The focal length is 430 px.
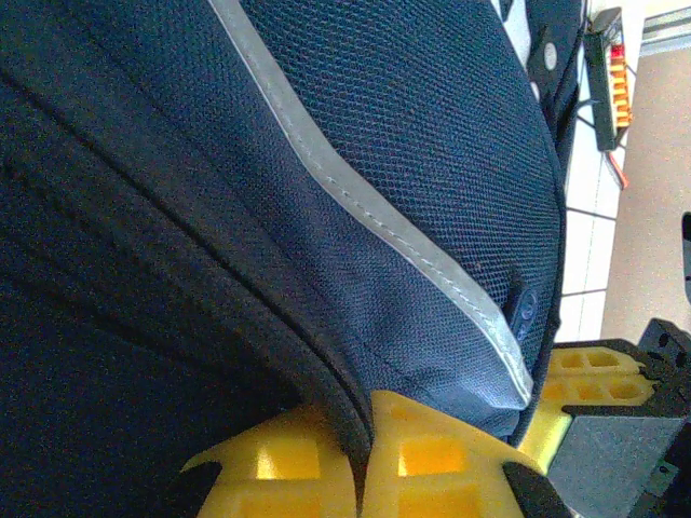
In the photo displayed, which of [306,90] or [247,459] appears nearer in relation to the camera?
[247,459]

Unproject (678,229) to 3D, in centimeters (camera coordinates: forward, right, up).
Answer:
(59.4, 47.1, 4.5)

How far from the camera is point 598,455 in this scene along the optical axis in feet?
0.504

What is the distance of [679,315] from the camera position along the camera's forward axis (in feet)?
1.945

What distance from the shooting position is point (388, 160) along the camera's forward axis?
10.1cm

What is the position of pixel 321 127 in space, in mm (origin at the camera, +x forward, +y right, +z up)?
(92, -5, 29)

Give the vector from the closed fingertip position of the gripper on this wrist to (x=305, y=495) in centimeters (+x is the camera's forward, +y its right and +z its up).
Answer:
(-3.5, -0.7, 0.2)

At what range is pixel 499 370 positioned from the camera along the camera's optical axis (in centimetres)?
12.9

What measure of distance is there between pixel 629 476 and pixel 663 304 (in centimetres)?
57.2

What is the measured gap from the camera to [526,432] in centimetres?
15.9

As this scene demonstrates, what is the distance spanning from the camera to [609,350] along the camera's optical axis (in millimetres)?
182

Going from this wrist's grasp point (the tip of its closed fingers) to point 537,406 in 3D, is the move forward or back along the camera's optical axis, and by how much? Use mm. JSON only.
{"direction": "forward", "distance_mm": 65}

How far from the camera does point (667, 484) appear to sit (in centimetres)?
15.3

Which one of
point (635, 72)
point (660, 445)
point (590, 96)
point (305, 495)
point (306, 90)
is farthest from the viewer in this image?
point (635, 72)

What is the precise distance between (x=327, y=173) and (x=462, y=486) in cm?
6.4

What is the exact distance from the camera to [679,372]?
0.162 meters

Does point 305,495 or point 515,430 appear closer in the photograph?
point 305,495

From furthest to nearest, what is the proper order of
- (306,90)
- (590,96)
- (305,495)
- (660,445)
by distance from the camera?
(590,96)
(660,445)
(306,90)
(305,495)

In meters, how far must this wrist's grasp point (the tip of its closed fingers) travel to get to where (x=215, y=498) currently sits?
0.042

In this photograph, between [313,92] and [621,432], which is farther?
[621,432]

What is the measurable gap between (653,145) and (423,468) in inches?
28.43

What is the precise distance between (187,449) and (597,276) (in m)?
0.621

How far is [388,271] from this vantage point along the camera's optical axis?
0.103 meters

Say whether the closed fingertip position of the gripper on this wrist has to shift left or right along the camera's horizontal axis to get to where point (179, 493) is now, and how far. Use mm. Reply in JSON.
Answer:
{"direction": "left", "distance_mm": 23}

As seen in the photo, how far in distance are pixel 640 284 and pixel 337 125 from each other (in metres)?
0.688

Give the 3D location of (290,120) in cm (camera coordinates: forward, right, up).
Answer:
(8.9, -1.1, 2.9)

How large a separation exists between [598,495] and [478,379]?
0.084 m
